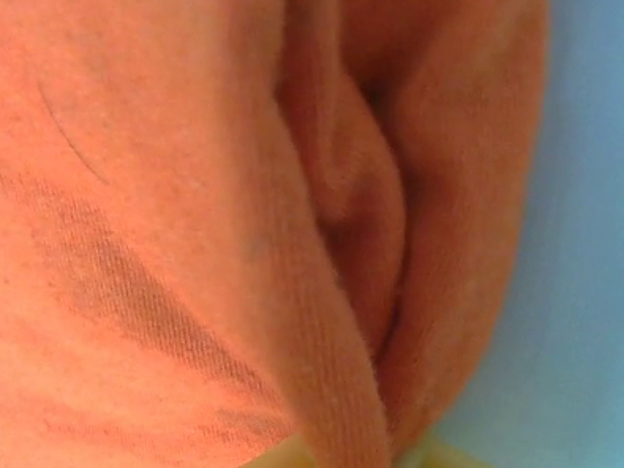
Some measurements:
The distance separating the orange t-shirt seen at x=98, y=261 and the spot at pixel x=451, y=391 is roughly 2 inches.
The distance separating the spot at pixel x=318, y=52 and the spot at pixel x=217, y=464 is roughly 3 inches.
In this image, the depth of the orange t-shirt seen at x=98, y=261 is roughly 4 inches.
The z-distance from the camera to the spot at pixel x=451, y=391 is 3 inches.
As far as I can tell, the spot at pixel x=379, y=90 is 3 inches from the camera.
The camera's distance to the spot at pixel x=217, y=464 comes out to 4 inches.
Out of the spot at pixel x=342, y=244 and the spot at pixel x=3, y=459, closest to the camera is the spot at pixel x=342, y=244.
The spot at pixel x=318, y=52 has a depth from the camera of 3 inches.
